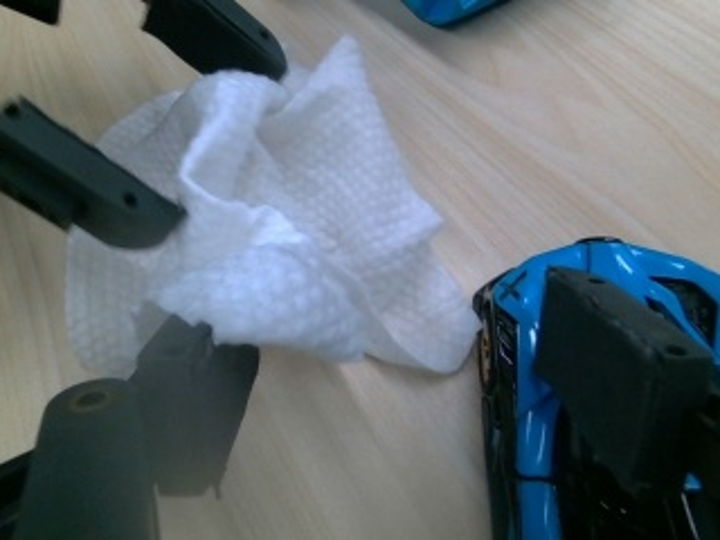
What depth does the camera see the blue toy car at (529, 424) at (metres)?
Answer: Maybe 0.103 m.
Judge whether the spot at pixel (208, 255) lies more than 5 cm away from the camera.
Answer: yes
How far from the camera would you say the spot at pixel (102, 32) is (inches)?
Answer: Roughly 9.0 in from the viewpoint.
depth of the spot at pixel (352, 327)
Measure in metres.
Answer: I'd say 0.099 m.
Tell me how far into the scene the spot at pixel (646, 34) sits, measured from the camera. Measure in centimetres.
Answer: Its depth is about 19.2 cm.
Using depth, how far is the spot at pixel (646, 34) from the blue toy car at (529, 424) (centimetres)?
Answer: They're about 17.2 cm apart.
